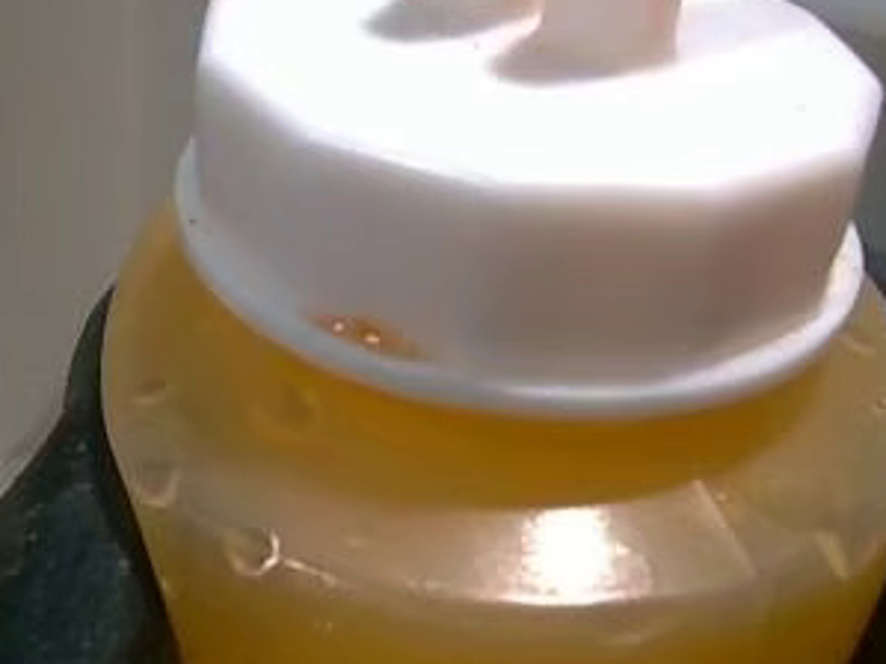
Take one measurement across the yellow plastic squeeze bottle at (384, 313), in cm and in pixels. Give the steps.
Real size ≈ 4.3 cm
Endpoints: (104, 352), (858, 249)
Apparent size = √((858 - 104)² + (352 - 249)²) = 761 px
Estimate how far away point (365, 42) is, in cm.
6.1
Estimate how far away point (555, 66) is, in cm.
6.0
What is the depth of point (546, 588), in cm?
5.5
